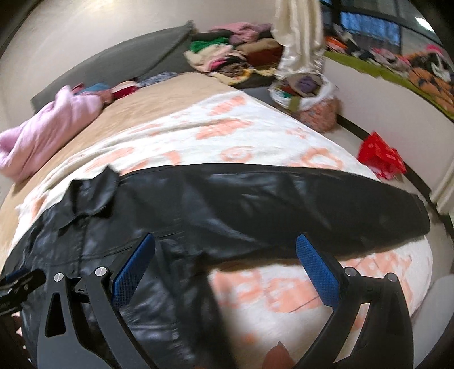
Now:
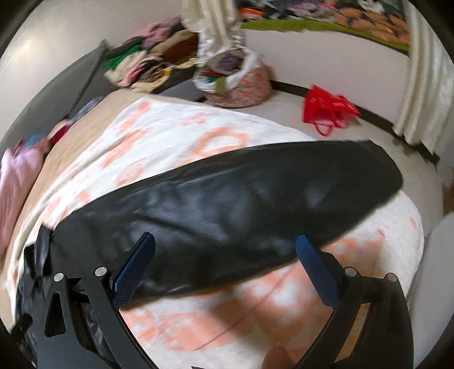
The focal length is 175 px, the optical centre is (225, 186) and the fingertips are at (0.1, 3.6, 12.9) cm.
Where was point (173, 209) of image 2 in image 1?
[295, 197]
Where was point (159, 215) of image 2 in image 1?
[284, 197]
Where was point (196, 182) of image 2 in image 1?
[316, 183]
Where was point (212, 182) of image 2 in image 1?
[328, 186]
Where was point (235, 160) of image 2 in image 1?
[343, 178]
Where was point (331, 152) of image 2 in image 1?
[395, 194]
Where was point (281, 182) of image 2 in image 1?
[366, 201]
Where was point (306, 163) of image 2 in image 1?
[381, 195]
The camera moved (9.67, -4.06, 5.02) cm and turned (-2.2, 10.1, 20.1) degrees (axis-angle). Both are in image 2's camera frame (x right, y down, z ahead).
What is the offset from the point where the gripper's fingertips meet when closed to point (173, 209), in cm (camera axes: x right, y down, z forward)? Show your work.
In image 1: (295, 197)
Lens distortion: too large to triangulate
Depth ≈ 15.6 cm
Right of the camera ≈ -4.9 cm
Down from the camera ≈ 2.2 cm
From the fingertips = (right, down, depth) - fingertips = (-4.9, 2.2, 15.6) - (0.1, 3.6, 12.9) = (-5.0, -1.4, 2.7) cm
Is that point where the fingertips would close? no
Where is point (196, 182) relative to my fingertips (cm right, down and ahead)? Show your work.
In image 1: (316, 183)
Lens distortion: too large to triangulate
Depth ≈ 16.5 cm
Right of the camera = (x - centre x) * depth / focal length = (196 - 225) * 16.5 / 175 = -2.7 cm
Down from the camera = (y - centre y) * depth / focal length = (182 - 186) * 16.5 / 175 = -0.4 cm
From the fingertips = (right, down, depth) - fingertips = (-2.7, -0.4, 16.5) - (0.1, 3.6, 12.9) = (-2.8, -4.0, 3.6) cm
Is that point where the fingertips would close? no
